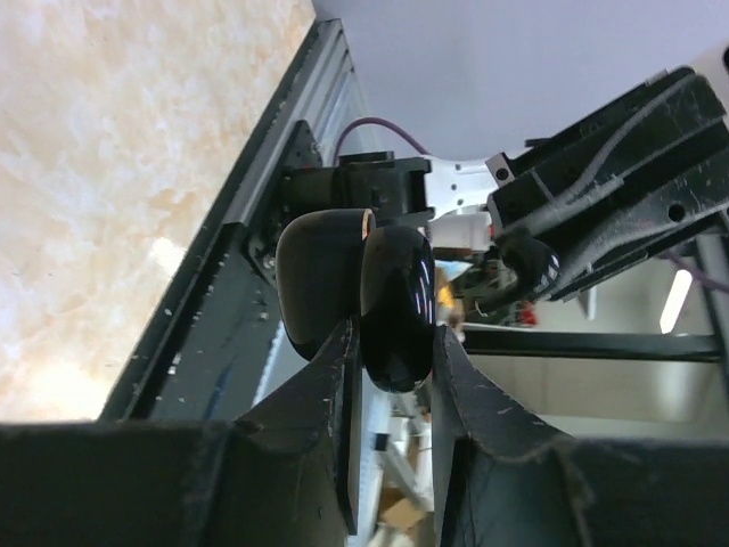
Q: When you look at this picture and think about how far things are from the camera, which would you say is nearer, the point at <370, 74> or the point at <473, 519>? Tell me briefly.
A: The point at <473, 519>.
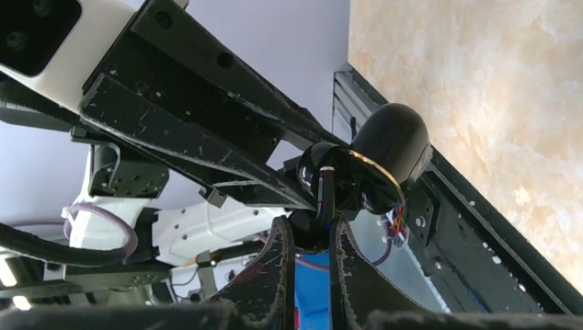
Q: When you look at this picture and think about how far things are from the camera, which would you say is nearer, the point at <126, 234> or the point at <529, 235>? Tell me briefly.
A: The point at <529, 235>.
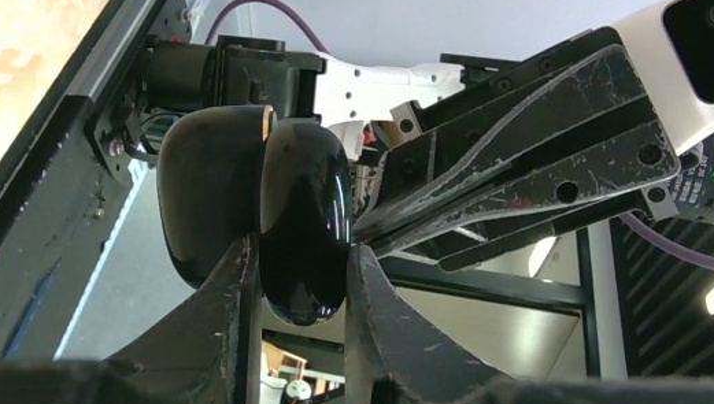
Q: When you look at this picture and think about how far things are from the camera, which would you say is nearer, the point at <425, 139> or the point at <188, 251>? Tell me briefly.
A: The point at <188, 251>.
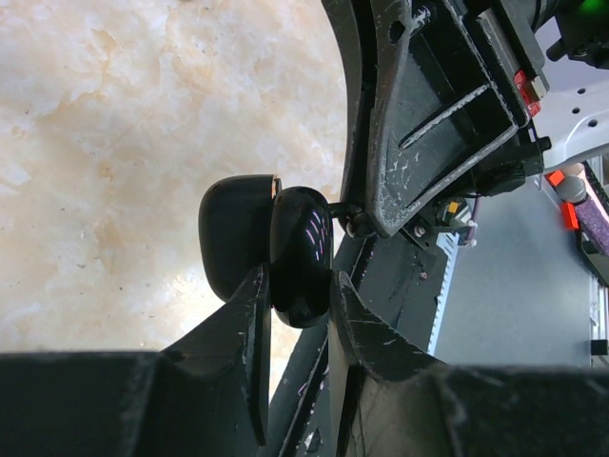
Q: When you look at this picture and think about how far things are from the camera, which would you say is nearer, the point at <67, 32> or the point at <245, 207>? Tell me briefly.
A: The point at <245, 207>.
